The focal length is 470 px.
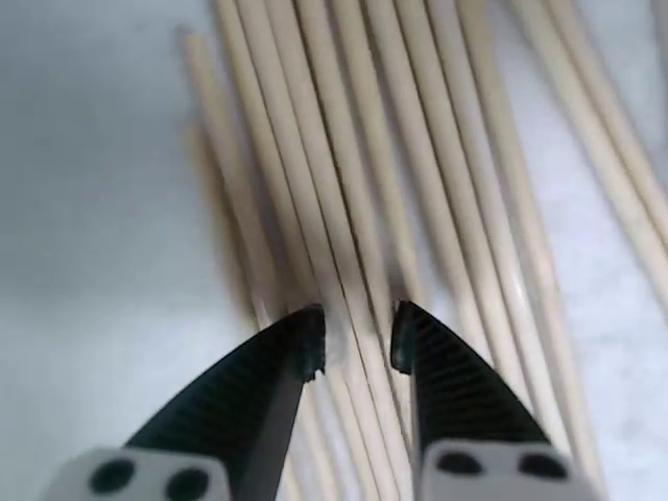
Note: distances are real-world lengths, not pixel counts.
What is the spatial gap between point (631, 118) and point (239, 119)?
0.383ft

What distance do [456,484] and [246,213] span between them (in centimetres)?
9.8

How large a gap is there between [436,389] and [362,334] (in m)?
0.059

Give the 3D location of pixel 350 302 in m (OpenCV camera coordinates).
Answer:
(0.002, 0.017, 0.155)

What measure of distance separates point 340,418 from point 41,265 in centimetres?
11.0

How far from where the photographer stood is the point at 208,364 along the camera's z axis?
0.523 ft

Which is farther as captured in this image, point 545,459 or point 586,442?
point 586,442

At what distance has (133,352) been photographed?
0.157 metres

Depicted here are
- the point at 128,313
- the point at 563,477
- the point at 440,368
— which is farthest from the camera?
the point at 128,313

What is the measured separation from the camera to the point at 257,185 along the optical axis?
14.3cm

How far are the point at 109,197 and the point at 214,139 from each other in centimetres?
3.7

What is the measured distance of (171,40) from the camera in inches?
5.12

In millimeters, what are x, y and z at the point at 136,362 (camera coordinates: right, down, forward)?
(-70, 37, 158)

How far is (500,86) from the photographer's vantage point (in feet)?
0.441

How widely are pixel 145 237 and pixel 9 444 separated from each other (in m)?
0.095

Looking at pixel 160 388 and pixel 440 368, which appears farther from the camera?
pixel 160 388

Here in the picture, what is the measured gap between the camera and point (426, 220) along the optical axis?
14.9 centimetres

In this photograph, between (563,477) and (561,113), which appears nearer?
(563,477)

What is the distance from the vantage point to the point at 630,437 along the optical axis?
174 millimetres

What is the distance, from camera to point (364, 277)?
154 mm

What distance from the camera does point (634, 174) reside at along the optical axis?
14.3 centimetres

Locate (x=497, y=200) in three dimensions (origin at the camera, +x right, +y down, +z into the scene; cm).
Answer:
(4.7, -1.5, 14.5)

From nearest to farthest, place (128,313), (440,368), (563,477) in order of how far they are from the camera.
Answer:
(563,477), (440,368), (128,313)
